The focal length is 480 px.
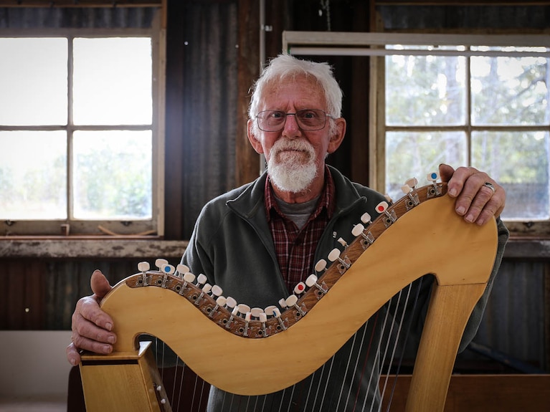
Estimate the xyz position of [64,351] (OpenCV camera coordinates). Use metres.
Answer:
(-1.54, 1.07, 3.49)

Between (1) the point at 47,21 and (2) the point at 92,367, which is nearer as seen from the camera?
(2) the point at 92,367

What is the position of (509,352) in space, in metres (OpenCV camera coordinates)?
(1.75, 1.09, 3.55)

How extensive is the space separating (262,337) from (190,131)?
2.76 meters

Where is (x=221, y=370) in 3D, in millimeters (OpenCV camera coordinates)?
(-111, 345, 1001)

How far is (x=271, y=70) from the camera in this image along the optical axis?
1735mm

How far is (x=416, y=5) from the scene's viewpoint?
3524 mm

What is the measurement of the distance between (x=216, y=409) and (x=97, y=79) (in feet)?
9.34

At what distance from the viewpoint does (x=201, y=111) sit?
11.6 ft

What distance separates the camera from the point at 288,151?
1.67 m

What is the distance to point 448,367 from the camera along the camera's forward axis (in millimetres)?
1022

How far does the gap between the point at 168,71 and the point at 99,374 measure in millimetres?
2842

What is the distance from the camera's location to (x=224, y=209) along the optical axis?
181 centimetres

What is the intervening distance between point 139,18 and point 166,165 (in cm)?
113

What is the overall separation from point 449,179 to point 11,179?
3.59 m

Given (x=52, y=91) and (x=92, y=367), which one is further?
(x=52, y=91)

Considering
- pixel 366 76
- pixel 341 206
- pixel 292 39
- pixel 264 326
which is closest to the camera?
pixel 264 326

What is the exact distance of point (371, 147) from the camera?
11.4 feet

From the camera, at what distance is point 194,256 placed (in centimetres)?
178

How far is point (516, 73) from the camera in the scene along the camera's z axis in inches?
140

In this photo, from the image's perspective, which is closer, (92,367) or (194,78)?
(92,367)

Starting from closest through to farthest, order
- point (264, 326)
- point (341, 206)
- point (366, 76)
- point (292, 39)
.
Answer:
point (264, 326)
point (341, 206)
point (292, 39)
point (366, 76)

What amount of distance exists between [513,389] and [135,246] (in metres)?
2.55
